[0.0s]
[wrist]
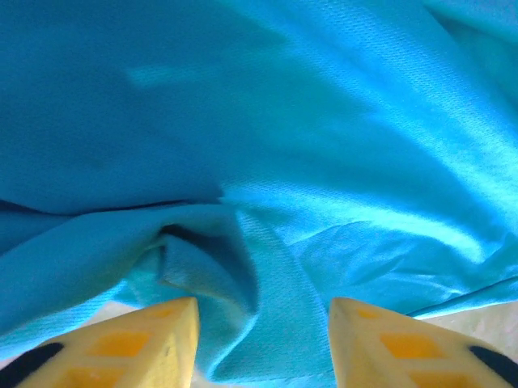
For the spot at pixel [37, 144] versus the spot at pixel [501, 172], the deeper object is the spot at pixel [501, 172].
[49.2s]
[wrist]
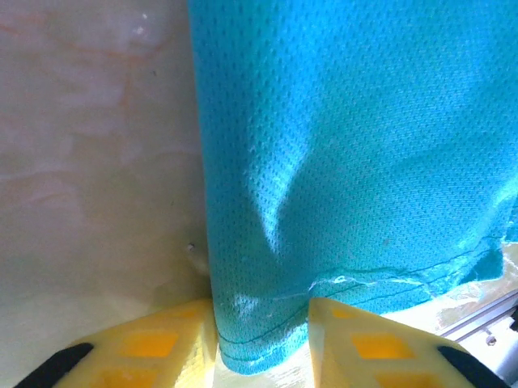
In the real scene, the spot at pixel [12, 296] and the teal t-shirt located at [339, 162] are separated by 8 cm, point to point.
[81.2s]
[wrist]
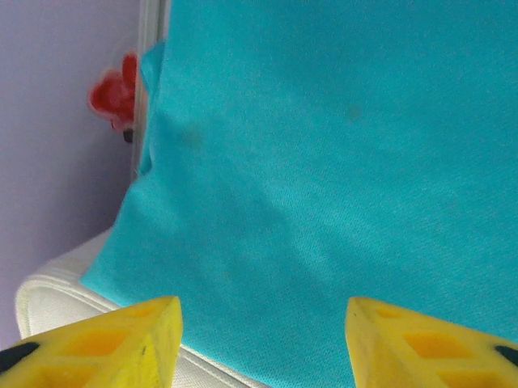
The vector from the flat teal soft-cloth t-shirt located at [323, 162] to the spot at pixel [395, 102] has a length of 5 cm.
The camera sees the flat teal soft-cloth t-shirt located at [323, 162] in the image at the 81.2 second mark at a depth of 17 cm.
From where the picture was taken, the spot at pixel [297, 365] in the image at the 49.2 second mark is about 15 cm away.
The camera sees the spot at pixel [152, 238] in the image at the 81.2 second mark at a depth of 19 cm.
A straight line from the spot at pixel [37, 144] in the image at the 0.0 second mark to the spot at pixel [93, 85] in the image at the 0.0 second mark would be 3 cm long.
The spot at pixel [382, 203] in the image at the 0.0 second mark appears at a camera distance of 18 cm.
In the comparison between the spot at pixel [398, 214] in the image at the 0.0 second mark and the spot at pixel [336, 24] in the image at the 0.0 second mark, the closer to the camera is the spot at pixel [336, 24] in the image at the 0.0 second mark.
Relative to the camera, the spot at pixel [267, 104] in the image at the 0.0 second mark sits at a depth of 14 cm.
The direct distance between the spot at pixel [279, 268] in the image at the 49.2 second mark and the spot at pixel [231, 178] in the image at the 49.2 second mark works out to 3 cm.
